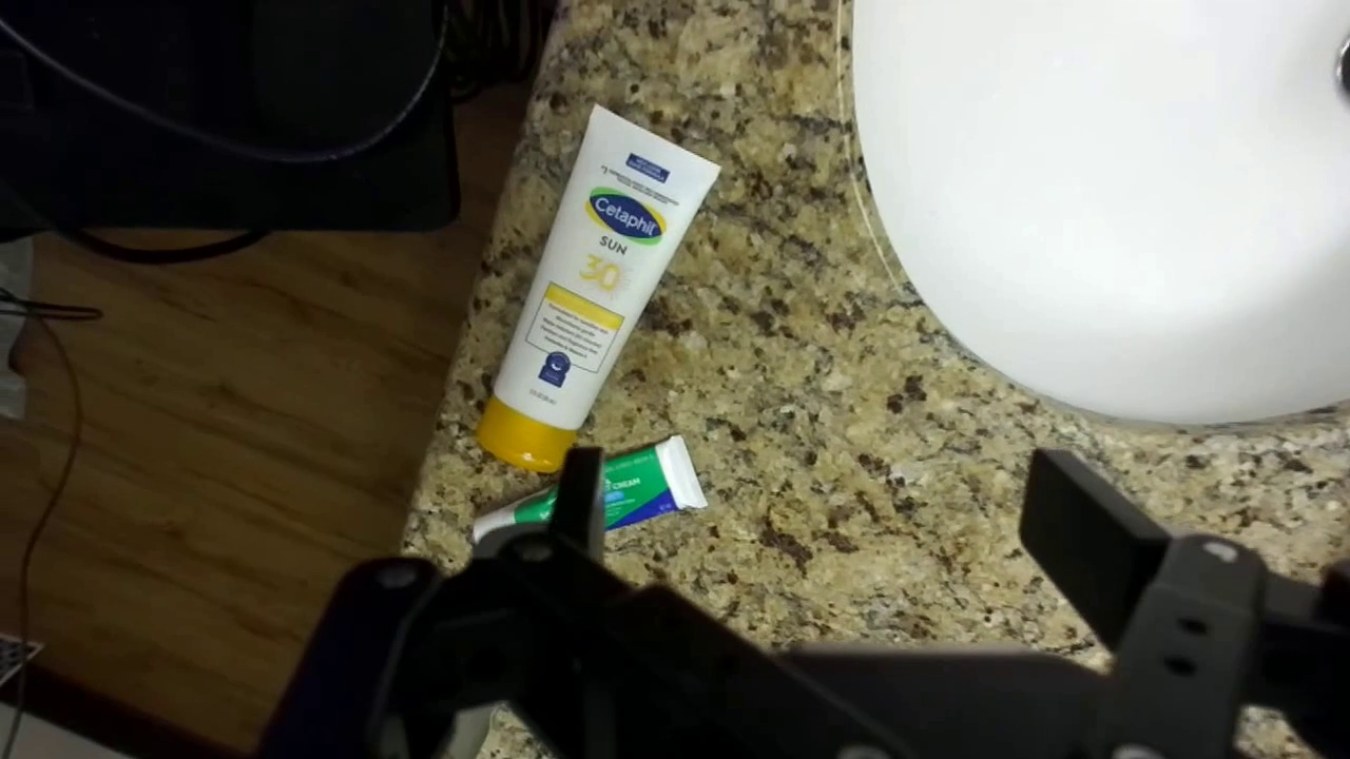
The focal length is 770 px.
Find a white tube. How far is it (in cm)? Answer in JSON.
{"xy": [600, 274], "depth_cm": 34.2}
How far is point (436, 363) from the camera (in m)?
1.37
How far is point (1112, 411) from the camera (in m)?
0.35
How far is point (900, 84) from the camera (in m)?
0.32
